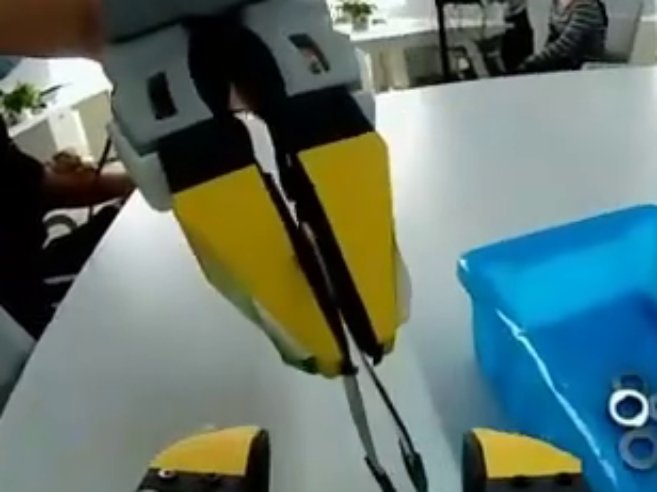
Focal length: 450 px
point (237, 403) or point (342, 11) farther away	point (342, 11)
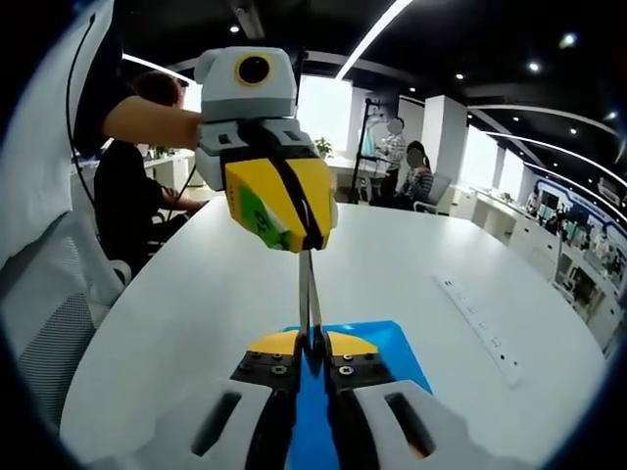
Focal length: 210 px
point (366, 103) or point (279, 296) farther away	point (366, 103)
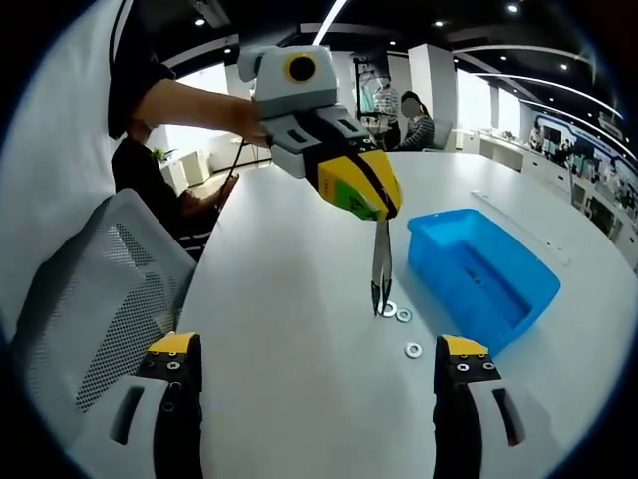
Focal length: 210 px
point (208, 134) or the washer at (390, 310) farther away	point (208, 134)
